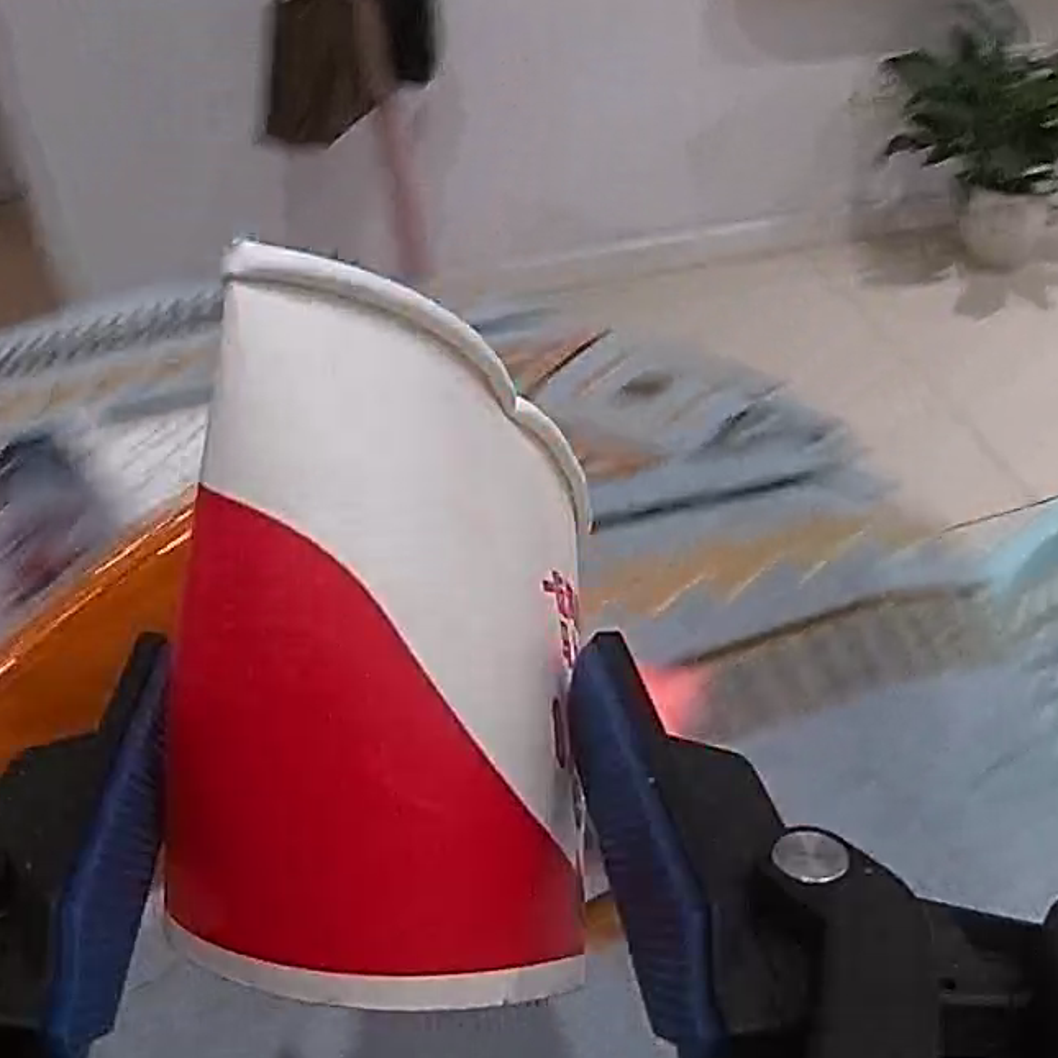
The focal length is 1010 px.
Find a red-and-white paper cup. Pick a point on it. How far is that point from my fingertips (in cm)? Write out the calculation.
Where the fingertips would meet: at (394, 699), depth ≈ 12.9 cm
Red-and-white paper cup: at (376, 807), depth ≈ 9.5 cm
Ahead = object depth - fingertip depth = 9.5 - 12.9 = -3.4 cm
Right of the fingertips ≈ -0.2 cm
Down from the fingertips ≈ 0.2 cm
Total distance = √(ahead² + right² + down²) = √((-3.4)² + (-0.2)² + 0.2²) = 3.4 cm
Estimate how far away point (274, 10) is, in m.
1.429
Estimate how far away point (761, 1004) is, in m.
0.064
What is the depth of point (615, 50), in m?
1.755
